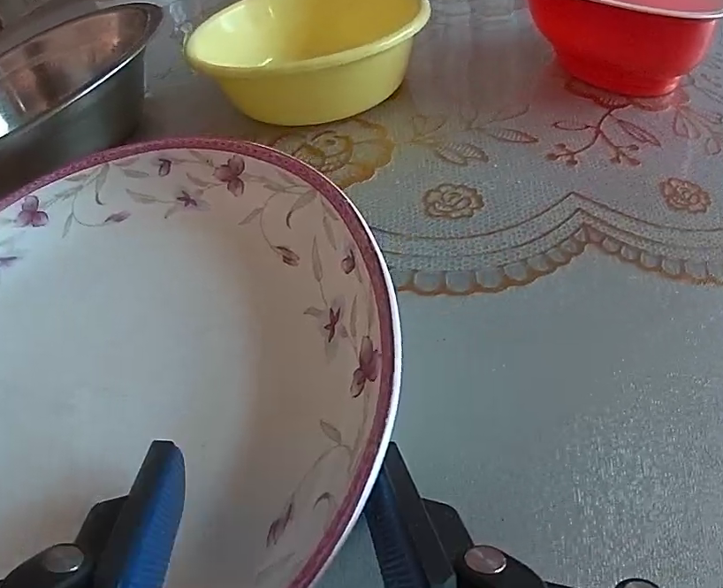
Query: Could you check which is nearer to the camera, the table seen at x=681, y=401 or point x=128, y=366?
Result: table seen at x=681, y=401
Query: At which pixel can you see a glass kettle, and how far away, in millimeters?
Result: Not in frame
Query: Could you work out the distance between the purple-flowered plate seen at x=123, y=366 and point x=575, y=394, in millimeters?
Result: 140
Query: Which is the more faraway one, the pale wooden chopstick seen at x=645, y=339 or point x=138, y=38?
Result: Not in frame
